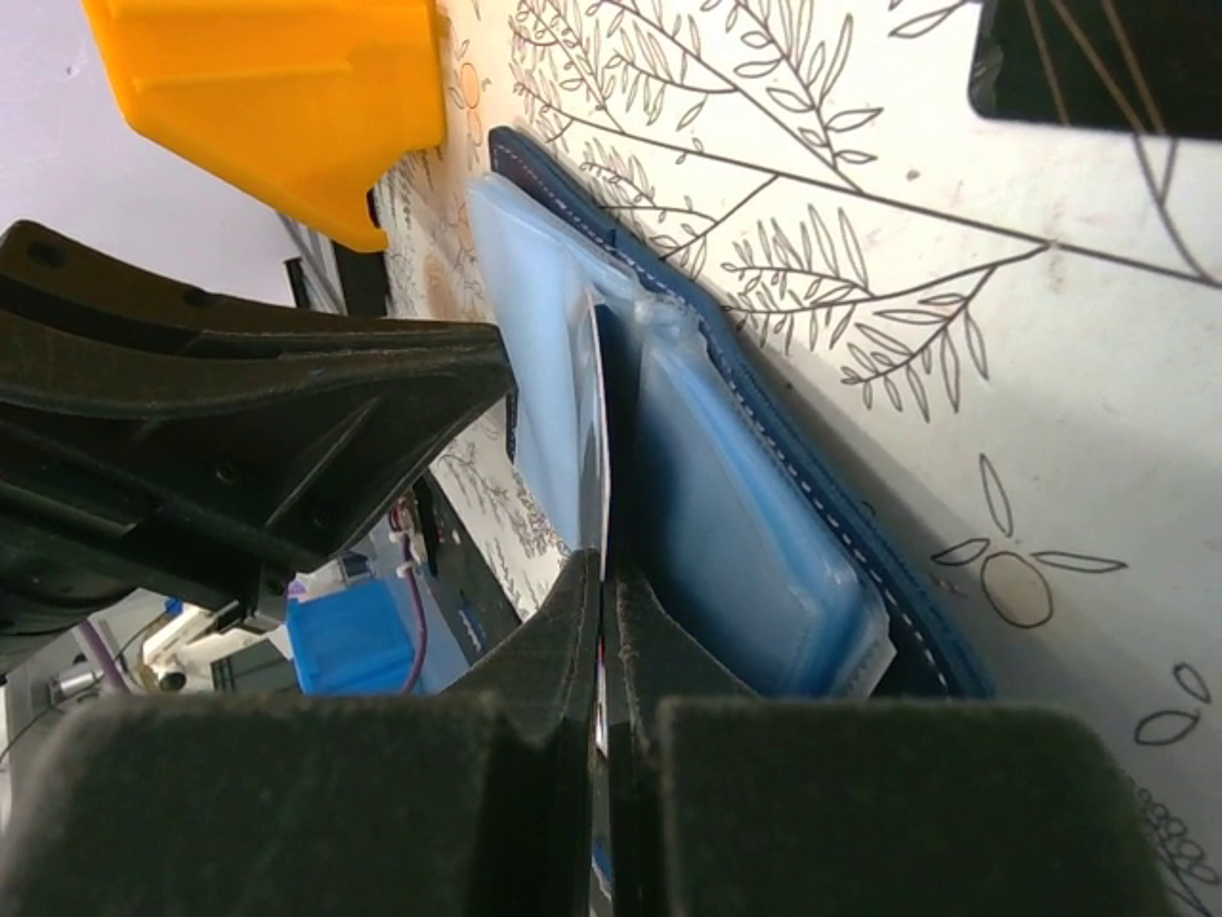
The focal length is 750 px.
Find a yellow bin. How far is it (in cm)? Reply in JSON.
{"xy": [294, 100], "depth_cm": 18.3}
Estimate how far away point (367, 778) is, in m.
0.031
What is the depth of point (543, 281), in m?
0.155
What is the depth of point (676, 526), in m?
0.135
